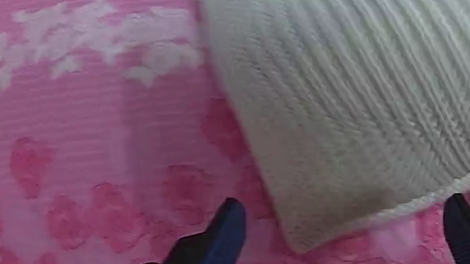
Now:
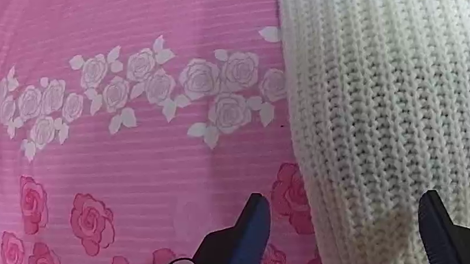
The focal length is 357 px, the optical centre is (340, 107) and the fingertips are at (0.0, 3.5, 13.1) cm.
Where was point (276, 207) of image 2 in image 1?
[207, 137]
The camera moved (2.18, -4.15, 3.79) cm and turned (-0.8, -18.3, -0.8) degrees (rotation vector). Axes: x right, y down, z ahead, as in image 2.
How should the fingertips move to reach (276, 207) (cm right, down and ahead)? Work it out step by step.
In image 1: (207, 137)
Lens distortion: small
Without the rotation = (207, 137) rotated by (0.8, 18.3, 0.8) degrees = (326, 129)
Parallax in y = 129 - 207 = -78 px
Pixels from centre = 129 - 107 = 22 px
Depth = (focal length · move down - pixels from centre · move ahead) / parallax = (357 · (-4.15) - 22 · 3.79) / (-78) = (-1481.55 - 83.38) / (-78) = -1564.93 / (-78) = 20.1 cm
Right of the camera ≈ -3.7 cm
Down from the camera ≈ 5.8 cm
Offset = (right, down, depth) - fingertips = (-3.7, 5.8, 20.1) - (0.0, 3.5, 13.1) = (-3.7, 2.3, 7.0) cm
If I closed now, would that point be between the fingertips? no
